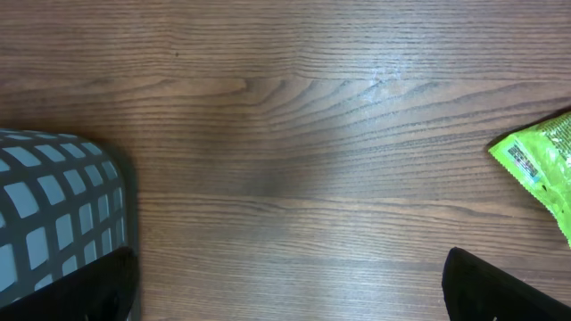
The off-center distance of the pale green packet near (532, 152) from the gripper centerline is 22.2 cm to the right.
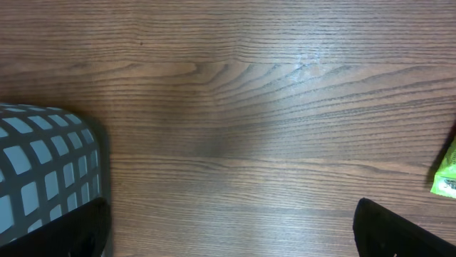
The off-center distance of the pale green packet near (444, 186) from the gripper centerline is 25.6 cm to the right.
